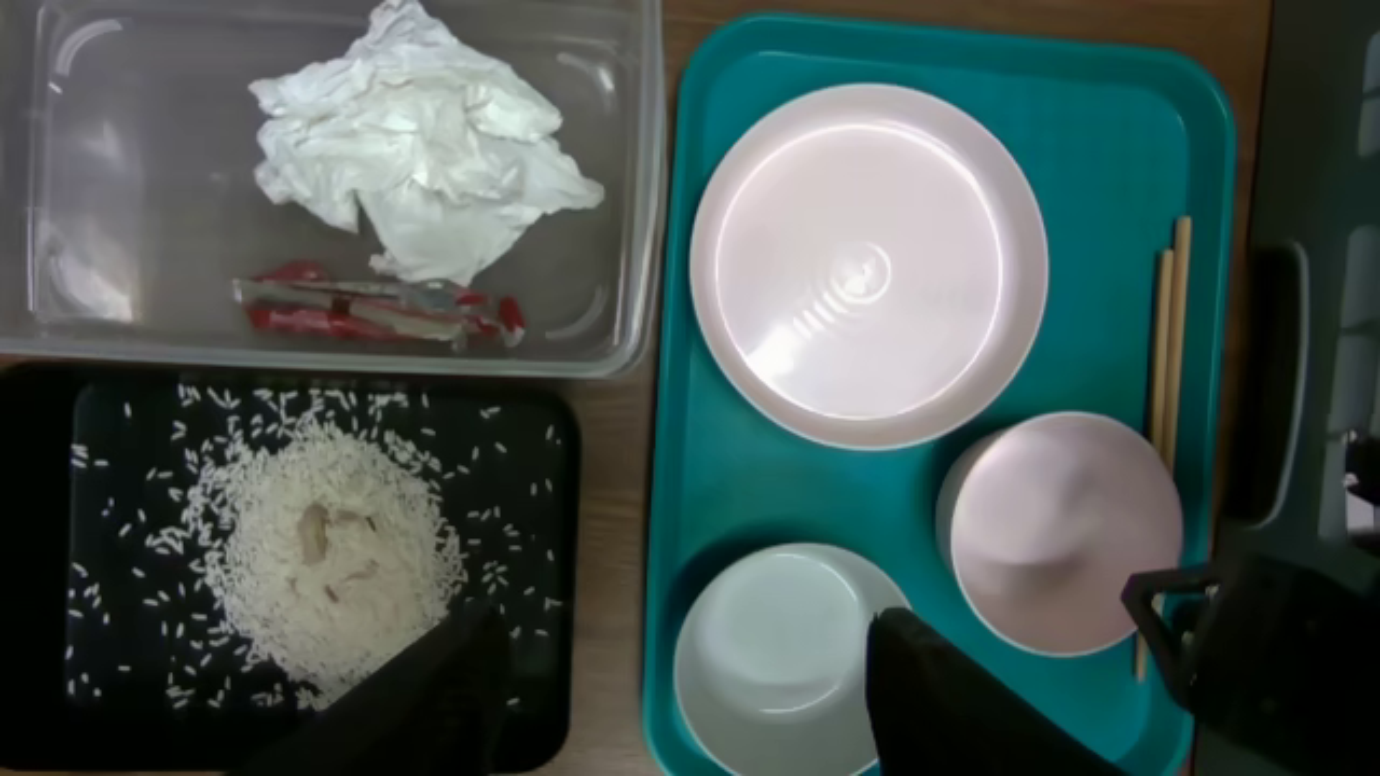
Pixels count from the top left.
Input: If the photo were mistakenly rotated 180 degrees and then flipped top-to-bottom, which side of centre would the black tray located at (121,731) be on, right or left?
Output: right
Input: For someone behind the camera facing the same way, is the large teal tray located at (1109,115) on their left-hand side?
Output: no
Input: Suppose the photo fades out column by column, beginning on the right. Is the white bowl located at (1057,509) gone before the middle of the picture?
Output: yes
